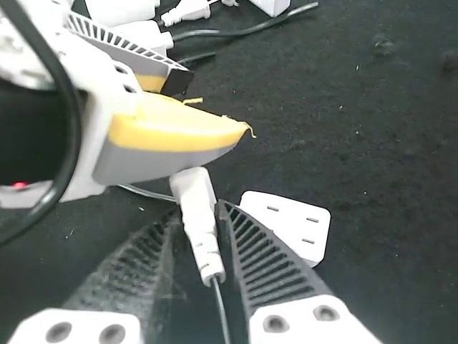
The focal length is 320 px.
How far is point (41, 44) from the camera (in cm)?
7.6
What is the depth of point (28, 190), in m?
0.093
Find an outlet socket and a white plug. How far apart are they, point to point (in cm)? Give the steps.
Outlet socket: at (290, 224), depth ~ 17.4 cm
White plug: at (192, 188), depth ~ 12.2 cm
Gap in the image plane ~ 5.3 cm
Depth gap = 17.4 - 12.2 = 5.2 cm
Distance = sqrt(gap in the image plane**2 + depth gap**2) = sqrt(5.3**2 + 5.2**2) = 7.4 cm
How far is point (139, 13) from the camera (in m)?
0.264
